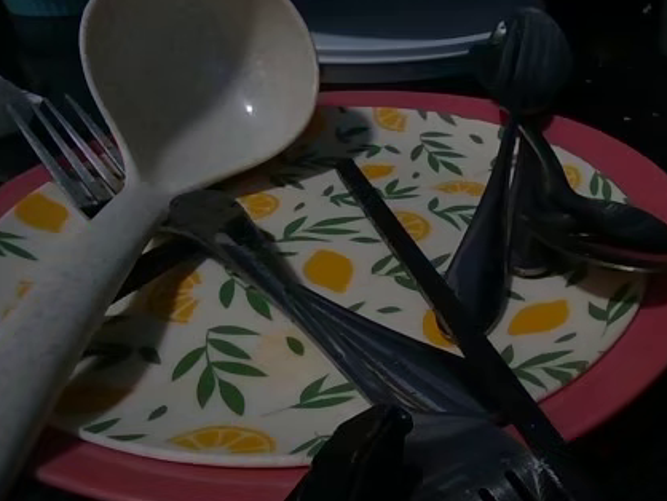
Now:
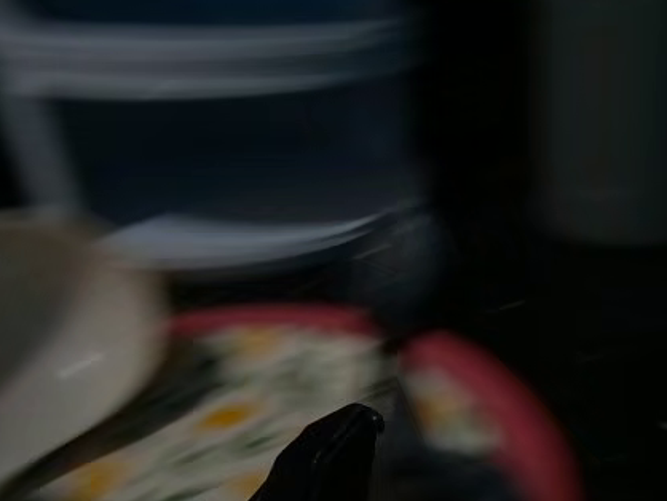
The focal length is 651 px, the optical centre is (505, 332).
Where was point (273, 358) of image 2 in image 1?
[414, 131]
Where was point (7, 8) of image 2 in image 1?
out of view
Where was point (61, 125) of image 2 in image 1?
out of view
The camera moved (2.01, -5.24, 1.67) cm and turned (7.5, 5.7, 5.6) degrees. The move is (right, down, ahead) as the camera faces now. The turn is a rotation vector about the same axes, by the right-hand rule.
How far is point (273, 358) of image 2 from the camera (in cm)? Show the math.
In image 1: (414, 131)
Lens distortion: small
Without the rotation = (414, 131) rotated by (-7.5, -5.7, -5.6) degrees = (336, 231)
Parallax in y = 231 - 358 = -127 px
Pixels from centre = 231 - 332 = -101 px
Depth = (focal length * move down - pixels from centre * move ahead) / parallax = (651 * (-5.24) - (-101) * 1.67) / (-127) = (-3411.24 - (-168.67)) / (-127) = -3242.57 / (-127) = 25.5 cm
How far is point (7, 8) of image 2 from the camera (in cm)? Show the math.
In image 1: out of view, so can't triangulate
Estimated depth: about 31.2 cm
